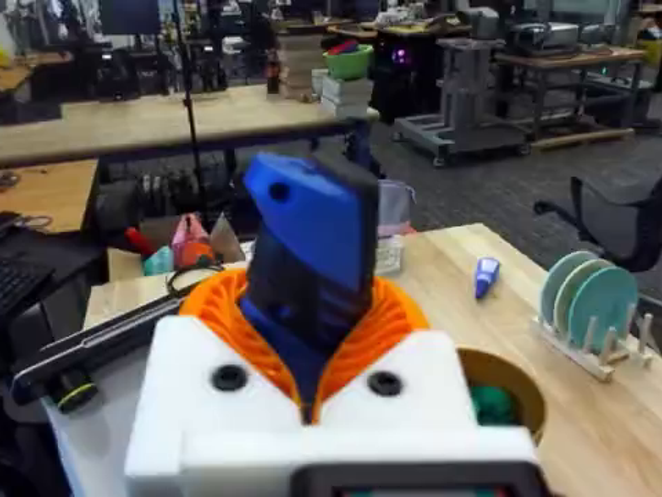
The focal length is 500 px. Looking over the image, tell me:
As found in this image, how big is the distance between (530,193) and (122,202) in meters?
2.73

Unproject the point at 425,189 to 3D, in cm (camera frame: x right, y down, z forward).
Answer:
(67.8, -42.6, 371.0)

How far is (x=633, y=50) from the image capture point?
4.59 meters

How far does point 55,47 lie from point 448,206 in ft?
11.00

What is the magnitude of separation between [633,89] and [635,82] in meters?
0.06

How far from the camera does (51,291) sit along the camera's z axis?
816 mm

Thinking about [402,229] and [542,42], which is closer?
[402,229]

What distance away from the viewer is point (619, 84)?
16.613ft

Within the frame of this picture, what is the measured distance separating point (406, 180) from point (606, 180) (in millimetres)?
1457

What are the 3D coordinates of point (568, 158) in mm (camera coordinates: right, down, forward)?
(1957, -750, 4309)

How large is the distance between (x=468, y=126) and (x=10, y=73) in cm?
373.4

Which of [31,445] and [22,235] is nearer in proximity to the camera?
[31,445]

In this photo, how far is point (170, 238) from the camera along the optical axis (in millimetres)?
1119

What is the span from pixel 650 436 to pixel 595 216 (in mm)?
1397

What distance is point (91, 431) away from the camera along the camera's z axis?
0.829 feet

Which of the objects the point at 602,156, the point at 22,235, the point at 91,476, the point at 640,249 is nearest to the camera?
the point at 91,476

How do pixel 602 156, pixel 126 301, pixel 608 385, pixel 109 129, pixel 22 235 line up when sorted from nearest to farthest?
1. pixel 608 385
2. pixel 126 301
3. pixel 22 235
4. pixel 109 129
5. pixel 602 156

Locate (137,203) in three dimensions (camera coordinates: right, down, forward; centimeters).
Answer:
(-89.9, -20.8, 228.0)

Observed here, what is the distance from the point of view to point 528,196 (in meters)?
3.57

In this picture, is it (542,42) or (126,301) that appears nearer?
(126,301)

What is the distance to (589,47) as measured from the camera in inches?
186.07

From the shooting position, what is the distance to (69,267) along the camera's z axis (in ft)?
2.81

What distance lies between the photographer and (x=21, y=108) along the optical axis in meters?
2.47
